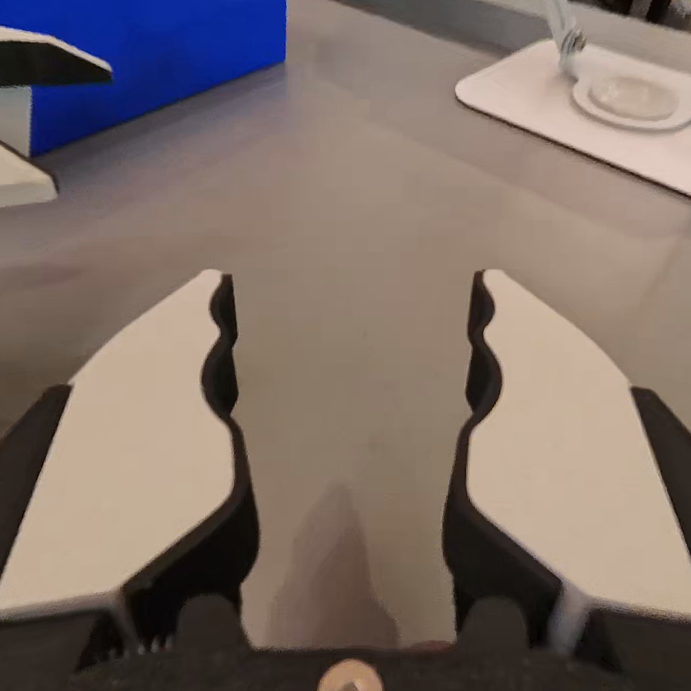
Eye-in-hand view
Q: Less than 9 inches from the camera: is that where the spot at pixel x=585, y=111 is? Yes or no?
A: no
Q: Less than 1.5 inches from the camera: is that where the spot at pixel x=217, y=477 is? Yes or no?
A: no
Q: Less than 7 inches from the camera: is that where the spot at pixel x=103, y=278 is? Yes or no?
A: no
Q: Less than 8 inches from the camera: is that where the spot at pixel x=339, y=162 is? Yes or no?
A: no
Q: Less than 7.2 inches from the camera: is that where the spot at pixel x=581, y=367 is? Yes or no?
A: yes
Q: Less than 1 inch from the camera: is that where the spot at pixel x=586, y=458 is? Yes or no?
A: no
